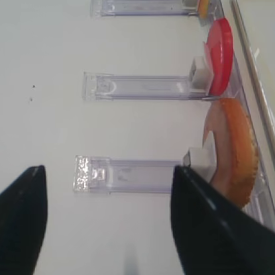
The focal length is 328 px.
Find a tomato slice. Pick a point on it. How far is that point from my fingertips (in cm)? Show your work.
Where the fingertips would meet: at (109, 178), depth ~ 12.1 cm
Tomato slice: at (220, 57), depth ~ 33.5 cm
Ahead = object depth - fingertip depth = 33.5 - 12.1 = 21.4 cm
Right of the fingertips ~ 11.4 cm
Down from the fingertips ~ -7.4 cm
Total distance = sqrt(ahead**2 + right**2 + down**2) = sqrt(21.4**2 + 11.4**2 + (-7.4)**2) = 25.4 cm
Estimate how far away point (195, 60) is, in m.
0.368
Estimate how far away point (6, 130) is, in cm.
37.0
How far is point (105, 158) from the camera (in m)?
0.346
